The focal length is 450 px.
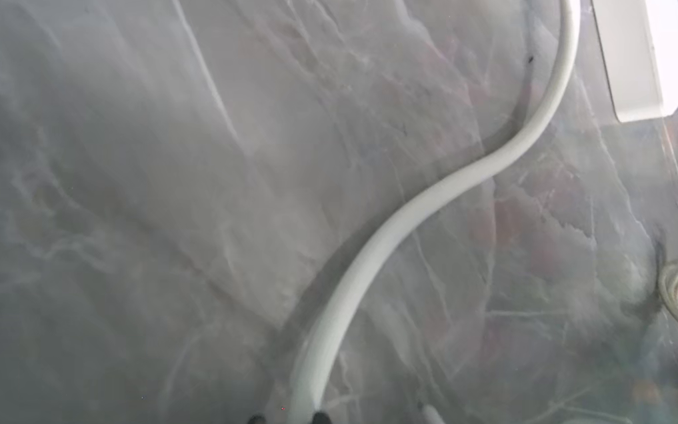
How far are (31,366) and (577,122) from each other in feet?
0.753

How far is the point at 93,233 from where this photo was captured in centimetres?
7.3

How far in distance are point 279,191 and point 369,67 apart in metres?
0.043

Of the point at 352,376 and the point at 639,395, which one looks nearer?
the point at 352,376

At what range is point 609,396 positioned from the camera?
22.5 cm

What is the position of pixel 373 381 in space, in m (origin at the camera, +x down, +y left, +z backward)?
(0.040, -0.008, -0.118)

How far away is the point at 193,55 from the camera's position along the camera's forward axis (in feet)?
0.280

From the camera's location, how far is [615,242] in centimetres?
24.8

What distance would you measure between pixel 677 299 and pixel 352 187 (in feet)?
0.903

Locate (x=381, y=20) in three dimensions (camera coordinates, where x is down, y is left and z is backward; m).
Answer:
(-0.050, -0.011, -0.123)

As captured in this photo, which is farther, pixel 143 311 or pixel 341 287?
pixel 341 287

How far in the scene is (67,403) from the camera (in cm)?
7.1

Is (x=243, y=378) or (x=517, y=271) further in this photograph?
(x=517, y=271)

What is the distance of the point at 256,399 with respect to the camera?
9.5 cm

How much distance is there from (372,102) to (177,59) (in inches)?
2.14

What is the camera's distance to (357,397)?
11.4cm

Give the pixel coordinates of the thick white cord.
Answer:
(371, 259)

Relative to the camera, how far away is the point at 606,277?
235 mm
